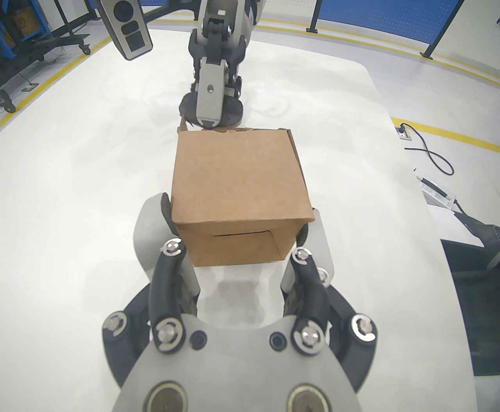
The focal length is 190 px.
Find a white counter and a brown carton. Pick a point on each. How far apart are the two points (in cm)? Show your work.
White counter: at (77, 187), depth: about 19.9 cm
Brown carton: at (238, 175), depth: about 11.4 cm
Difference across the image: about 17.8 cm
Depth difference = 19.9 - 11.4 = 8.5 cm
Distance = sqrt(difference across the image^2 + depth difference^2) = sqrt(17.8^2 + 8.5^2) = 19.7 cm
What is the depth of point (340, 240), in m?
0.191
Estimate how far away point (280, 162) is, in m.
0.121
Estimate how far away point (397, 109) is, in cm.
138.5
